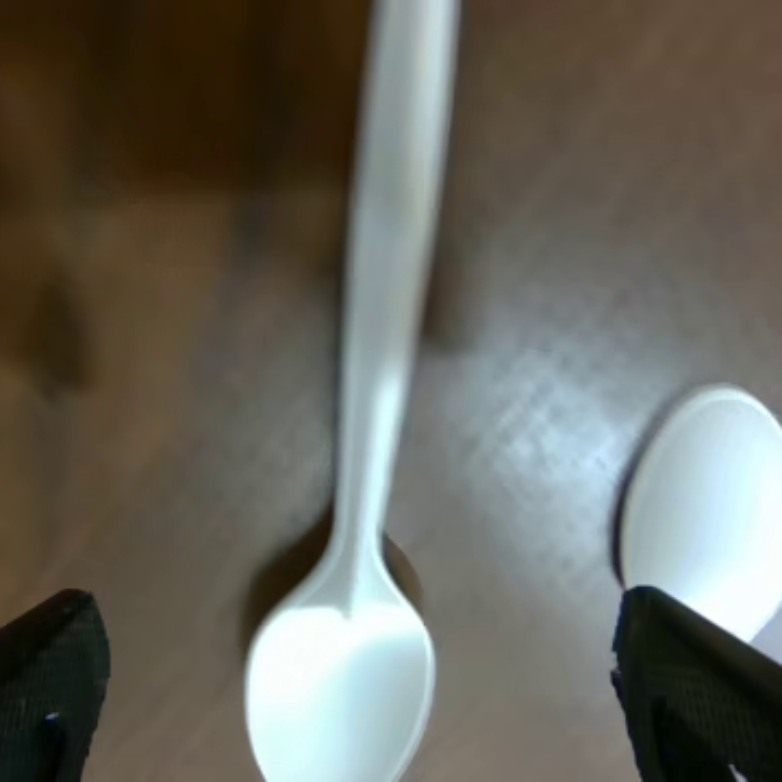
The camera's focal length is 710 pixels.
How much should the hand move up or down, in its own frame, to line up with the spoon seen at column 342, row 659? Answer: down 1.6 inches
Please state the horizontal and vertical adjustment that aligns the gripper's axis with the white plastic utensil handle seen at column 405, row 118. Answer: right 0.3 inches; up 2.5 inches
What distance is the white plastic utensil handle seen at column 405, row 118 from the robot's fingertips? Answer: around 2.9 inches
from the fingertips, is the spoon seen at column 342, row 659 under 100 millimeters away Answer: yes
